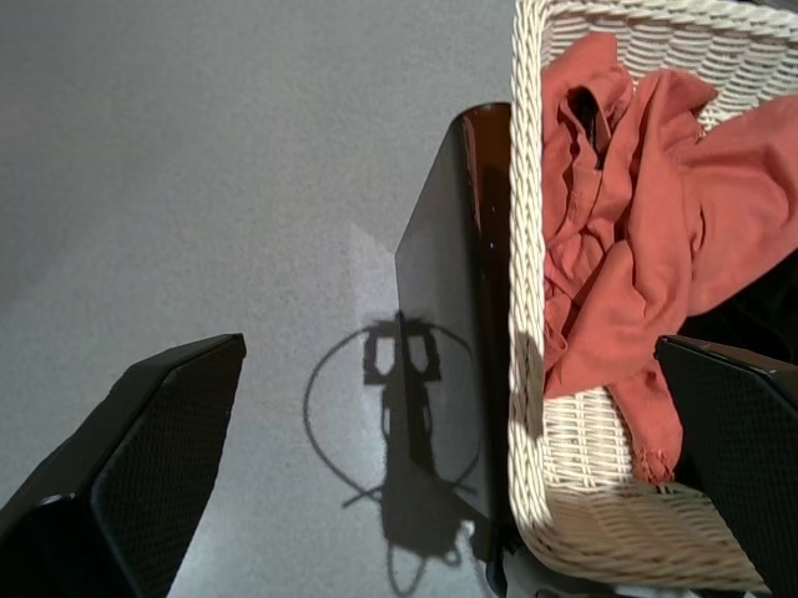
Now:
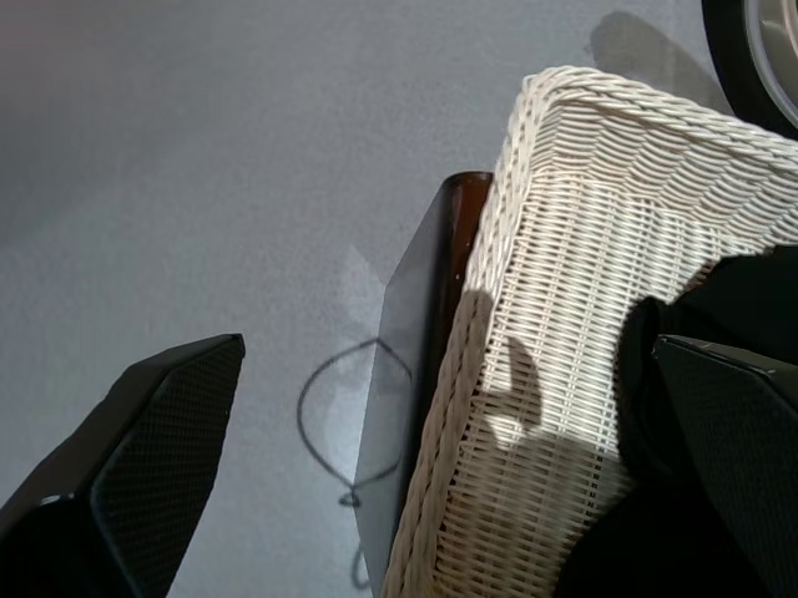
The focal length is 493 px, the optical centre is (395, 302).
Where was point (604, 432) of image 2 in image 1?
hidden
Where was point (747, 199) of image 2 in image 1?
[733, 71]
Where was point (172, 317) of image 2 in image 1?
[196, 331]
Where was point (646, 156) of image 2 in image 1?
[634, 53]
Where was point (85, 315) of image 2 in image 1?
[110, 351]
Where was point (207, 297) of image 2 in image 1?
[225, 304]
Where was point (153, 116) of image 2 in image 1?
[127, 144]
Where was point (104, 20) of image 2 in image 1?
[52, 62]
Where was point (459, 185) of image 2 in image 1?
[468, 121]
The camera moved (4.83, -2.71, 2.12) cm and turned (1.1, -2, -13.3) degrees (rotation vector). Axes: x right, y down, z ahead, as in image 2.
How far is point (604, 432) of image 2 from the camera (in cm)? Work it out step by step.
Match in image 1: hidden, so can't triangulate
Depth by eye ≈ 28.2 cm
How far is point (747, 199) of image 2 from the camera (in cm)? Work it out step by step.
Match in image 1: (733, 71)
Lens distortion: small
Without the rotation = (733, 71) rotated by (-1.1, 2, 13.3) degrees = (801, 164)
Shift in x = 801 − 747 = 54 px
Pixels from centre = 801 − 395 = 406 px
Depth = (focal length × move right − pixels from centre × move ahead) / shift = (493 × 4.83 − 406 × 2.12) / 54 = (2381.19 − 860.72) / 54 = 1520.47 / 54 = 28.2 cm
